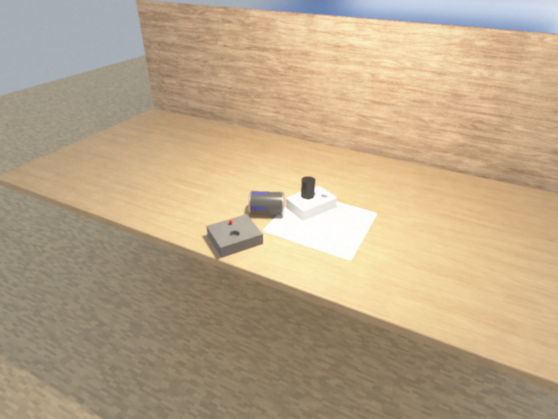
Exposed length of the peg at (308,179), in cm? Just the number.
6.1
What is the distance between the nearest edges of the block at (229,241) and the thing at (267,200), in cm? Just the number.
2.7
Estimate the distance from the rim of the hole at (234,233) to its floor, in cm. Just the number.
1.4
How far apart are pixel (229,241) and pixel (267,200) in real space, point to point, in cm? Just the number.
19.6
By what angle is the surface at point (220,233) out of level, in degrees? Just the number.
0
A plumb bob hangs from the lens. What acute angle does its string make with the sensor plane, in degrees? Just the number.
34
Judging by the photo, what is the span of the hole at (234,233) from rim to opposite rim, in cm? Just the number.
3.0
